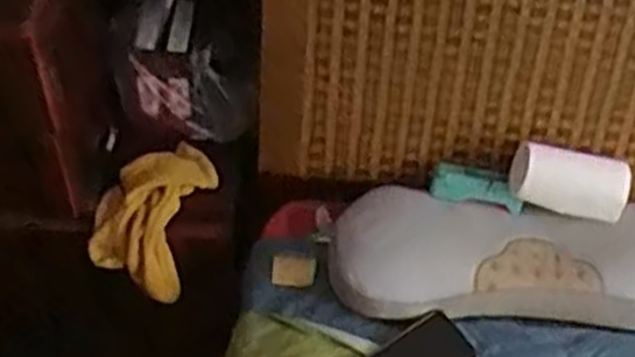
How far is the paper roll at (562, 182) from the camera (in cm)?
109.3
